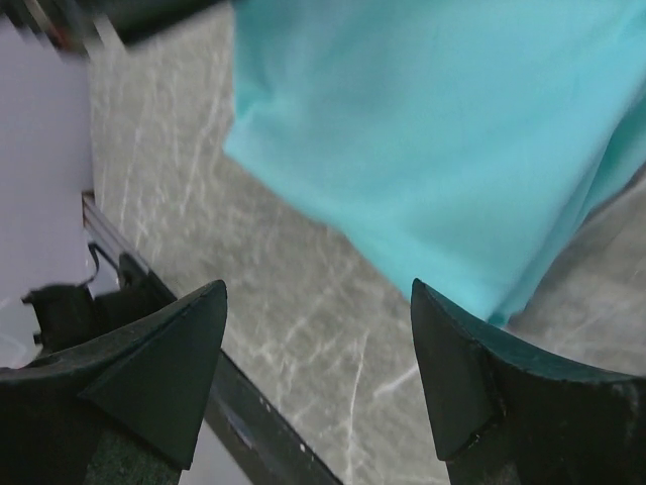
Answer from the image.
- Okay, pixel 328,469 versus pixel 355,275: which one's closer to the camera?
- pixel 355,275
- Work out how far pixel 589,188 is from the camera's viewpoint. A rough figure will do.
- 155 mm
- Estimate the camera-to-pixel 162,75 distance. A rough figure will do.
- 420 mm
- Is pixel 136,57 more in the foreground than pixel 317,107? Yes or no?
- no
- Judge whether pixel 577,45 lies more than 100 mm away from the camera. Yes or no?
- yes
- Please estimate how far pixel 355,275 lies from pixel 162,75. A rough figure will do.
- 317 mm
